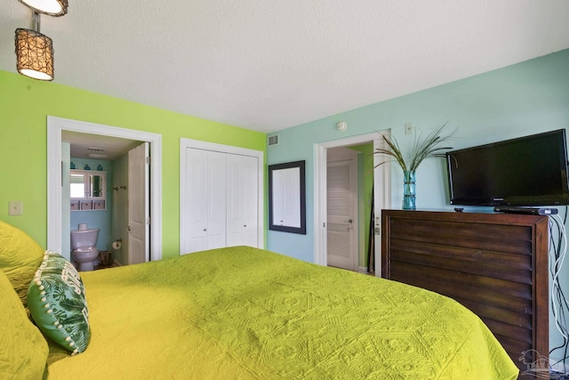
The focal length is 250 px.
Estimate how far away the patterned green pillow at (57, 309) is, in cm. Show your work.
Edges: (55, 252), (72, 354)
Real span ≈ 33.5 cm
Span in pixels = √((72 − 55)² + (354 − 252)²) = 103 px
Distance from the camera = focal length × real span ÷ span in pixels = 250 × 33.5 ÷ 103 = 81.3 cm
